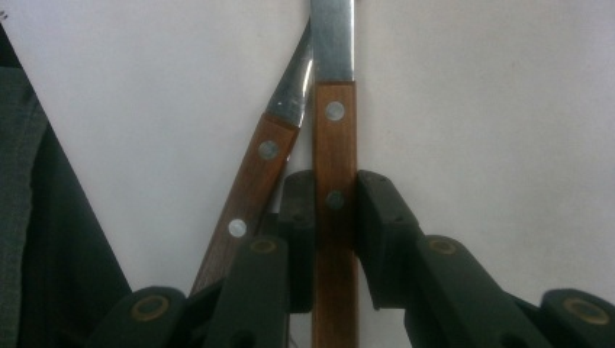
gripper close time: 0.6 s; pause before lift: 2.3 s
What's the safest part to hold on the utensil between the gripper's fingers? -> Its riveted wooden handle.
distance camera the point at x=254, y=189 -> Approximately 0.098 m.
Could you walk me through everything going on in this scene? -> Two utensils with brown wooden handles and shiny metal ends are on a pale surface, one upright in the view and the other slanting beside it. Dark gripper fingers reach in from the bottom, on either side of the upright handle. Some dark fabric shows at the left edge.
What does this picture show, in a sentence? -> It shows a dark gripper with its fingers around one of two wooden-handled metal utensils on a pale surface.
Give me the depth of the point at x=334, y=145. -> Approximately 0.086 m.
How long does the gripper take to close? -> 0.6 s
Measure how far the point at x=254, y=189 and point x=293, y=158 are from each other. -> Approximately 0.016 m.
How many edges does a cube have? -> A cube has twelve edges.
